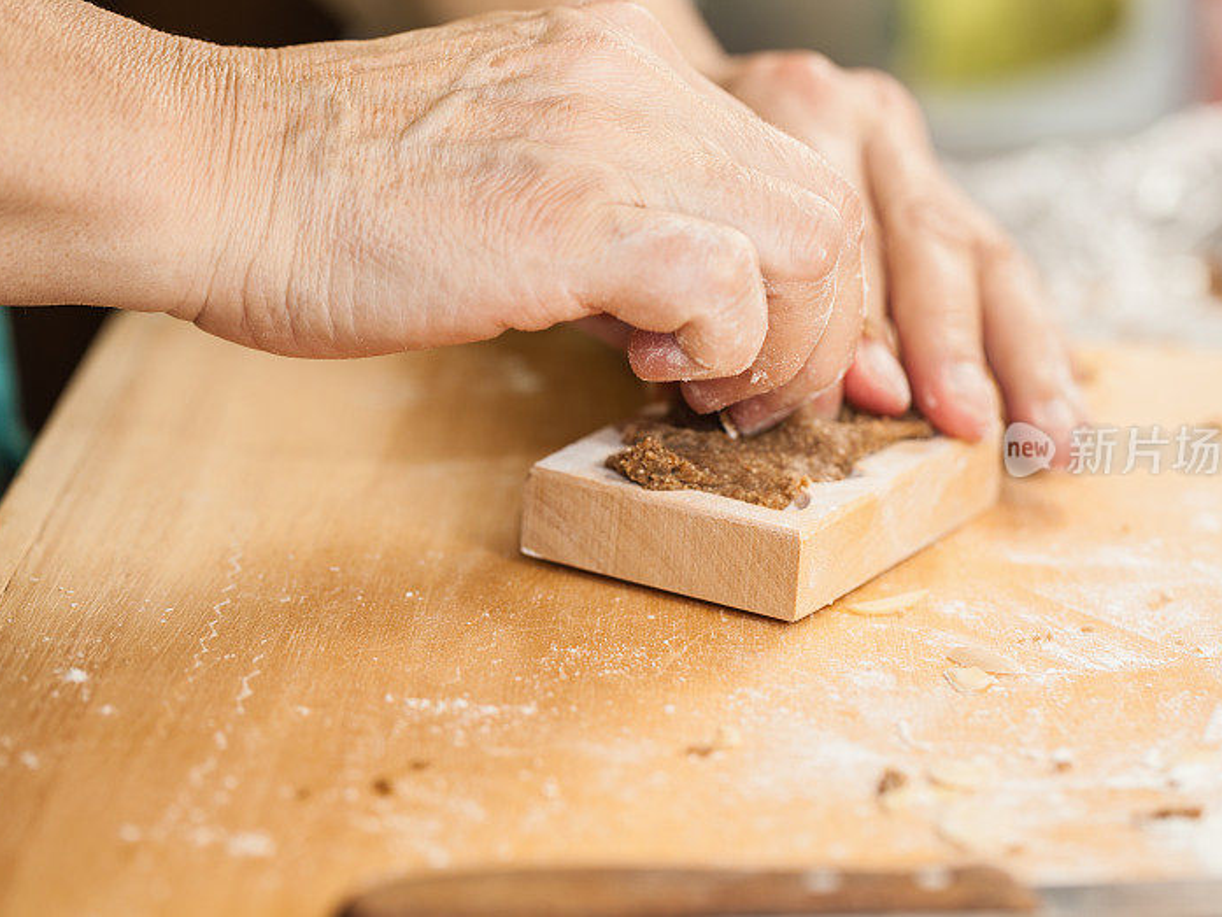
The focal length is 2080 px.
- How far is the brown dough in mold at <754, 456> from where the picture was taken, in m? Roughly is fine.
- About 0.40 m.
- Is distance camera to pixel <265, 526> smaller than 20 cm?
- no
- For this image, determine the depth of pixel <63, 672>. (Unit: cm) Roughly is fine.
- Estimated at 35 cm.
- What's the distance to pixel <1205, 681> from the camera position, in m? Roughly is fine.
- I'd estimate 0.36 m.
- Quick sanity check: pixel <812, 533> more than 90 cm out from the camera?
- no
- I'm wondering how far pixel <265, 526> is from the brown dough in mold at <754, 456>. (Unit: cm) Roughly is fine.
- About 10 cm, straight-line.
